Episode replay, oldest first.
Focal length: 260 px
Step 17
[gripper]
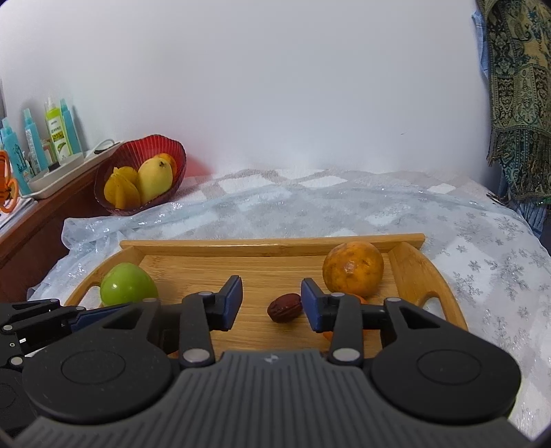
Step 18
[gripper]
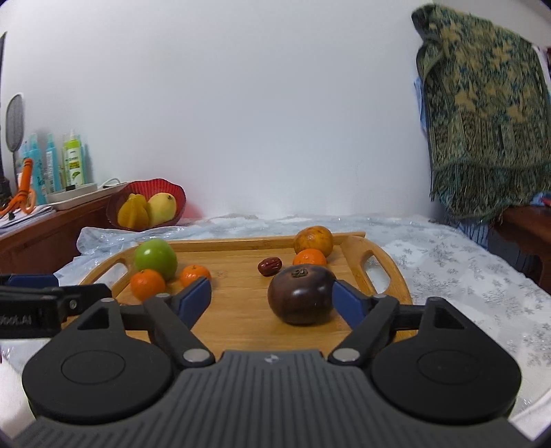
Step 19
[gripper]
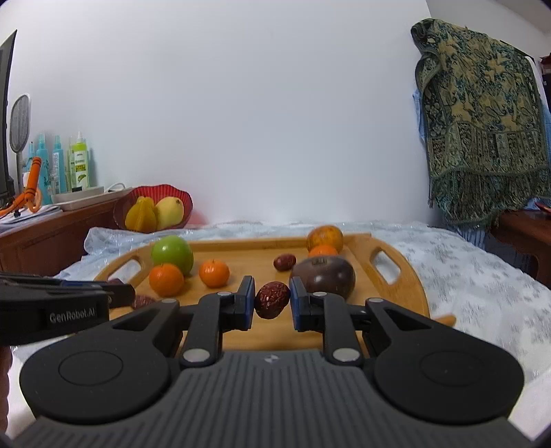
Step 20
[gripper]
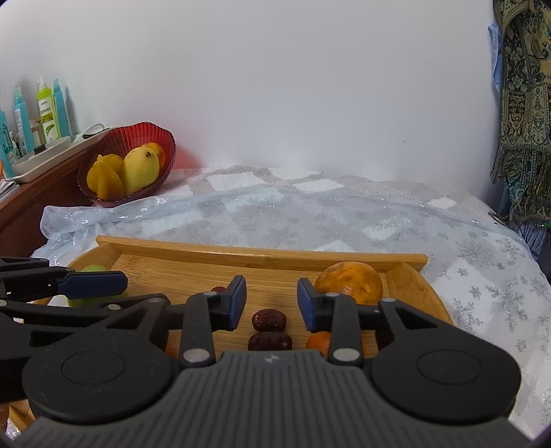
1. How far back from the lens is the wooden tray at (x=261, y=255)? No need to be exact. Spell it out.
twenty-four centimetres
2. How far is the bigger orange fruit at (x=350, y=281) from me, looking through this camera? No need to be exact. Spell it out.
sixteen centimetres
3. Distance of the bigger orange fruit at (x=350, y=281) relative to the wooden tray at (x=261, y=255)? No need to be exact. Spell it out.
ten centimetres
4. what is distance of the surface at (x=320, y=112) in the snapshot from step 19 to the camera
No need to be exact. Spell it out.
sixty-seven centimetres
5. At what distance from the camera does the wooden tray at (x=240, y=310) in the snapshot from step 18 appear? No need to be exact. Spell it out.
twenty-five centimetres
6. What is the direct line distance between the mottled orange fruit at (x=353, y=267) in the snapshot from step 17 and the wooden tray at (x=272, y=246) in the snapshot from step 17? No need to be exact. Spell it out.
ten centimetres
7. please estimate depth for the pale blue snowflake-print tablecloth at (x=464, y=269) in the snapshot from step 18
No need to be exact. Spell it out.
twenty-nine centimetres
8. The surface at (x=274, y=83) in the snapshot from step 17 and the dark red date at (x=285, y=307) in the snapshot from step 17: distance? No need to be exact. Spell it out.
forty-five centimetres
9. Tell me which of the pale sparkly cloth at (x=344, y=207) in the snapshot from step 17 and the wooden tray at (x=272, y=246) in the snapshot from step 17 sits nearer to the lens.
the wooden tray
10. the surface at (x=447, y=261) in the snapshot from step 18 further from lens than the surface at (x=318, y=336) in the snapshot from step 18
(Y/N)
Y
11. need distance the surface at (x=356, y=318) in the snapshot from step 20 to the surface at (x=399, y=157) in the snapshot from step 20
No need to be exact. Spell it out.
fifty centimetres
